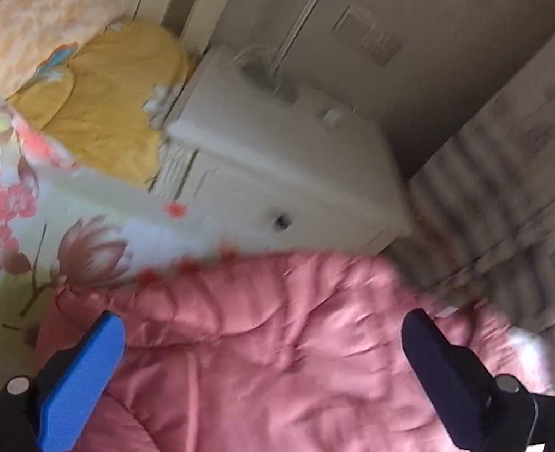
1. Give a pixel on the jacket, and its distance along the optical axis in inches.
column 291, row 407, 5.3 inches
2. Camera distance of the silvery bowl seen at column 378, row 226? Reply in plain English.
I can't answer that: there isn't a silvery bowl in the photo.
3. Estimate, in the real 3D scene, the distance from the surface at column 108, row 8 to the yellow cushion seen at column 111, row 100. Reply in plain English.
Close to 10.7 inches.
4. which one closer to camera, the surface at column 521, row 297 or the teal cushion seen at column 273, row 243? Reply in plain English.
No teal cushion in view, so I can't say.
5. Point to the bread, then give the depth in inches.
No bread in view, so I can't say.
